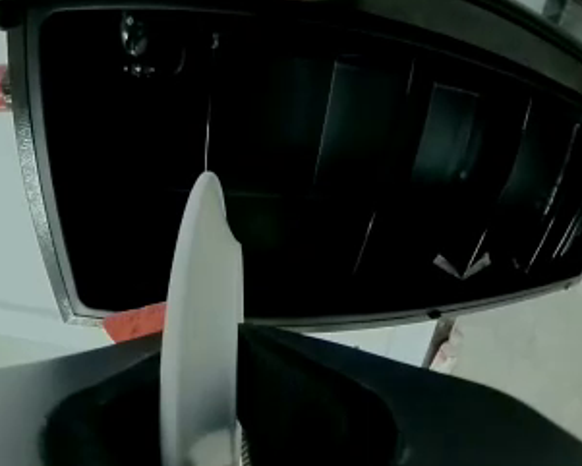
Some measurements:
Question: Tell me how far into the scene the watermelon slice at (132, 320) sits, measured from the camera.
[1] 6.8cm
[2] 13.8cm
Answer: 2

Question: how about the spot at pixel (55, 0), is it farther than 5.6cm from the camera
[1] No
[2] Yes
Answer: 2

Question: At what distance from the camera does the spot at pixel (379, 10) appear?
[1] 4.3cm
[2] 8.6cm
[3] 17.2cm
[4] 34.5cm
Answer: 3

Question: What's the depth to the spot at pixel (395, 333)?
[1] 173.0cm
[2] 89.8cm
Answer: 2

